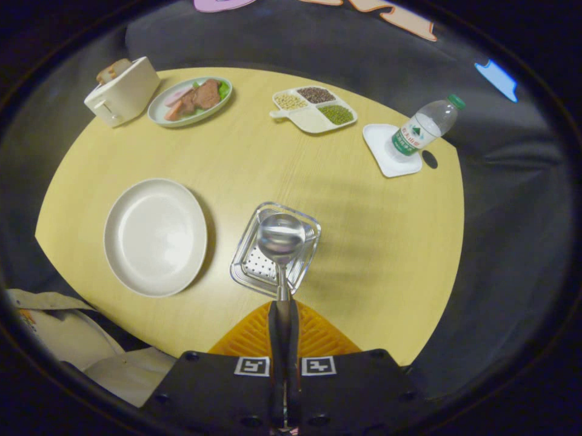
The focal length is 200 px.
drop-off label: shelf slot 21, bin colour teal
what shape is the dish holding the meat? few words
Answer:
Oval, with rounded ends
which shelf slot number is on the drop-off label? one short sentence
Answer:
The label says shelf slot 21.
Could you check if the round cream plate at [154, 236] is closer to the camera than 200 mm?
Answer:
Nope
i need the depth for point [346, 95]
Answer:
About 416 mm
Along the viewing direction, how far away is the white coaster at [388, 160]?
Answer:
About 366 mm
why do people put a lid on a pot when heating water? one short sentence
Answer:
A lid traps heat, so the water boils faster.
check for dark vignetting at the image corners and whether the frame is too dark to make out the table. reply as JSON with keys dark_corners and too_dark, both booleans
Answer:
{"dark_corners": true, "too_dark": false}
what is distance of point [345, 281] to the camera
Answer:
About 305 mm
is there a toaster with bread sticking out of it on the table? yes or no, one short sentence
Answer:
Yes, there's a white toaster with bread sticking out of the top.
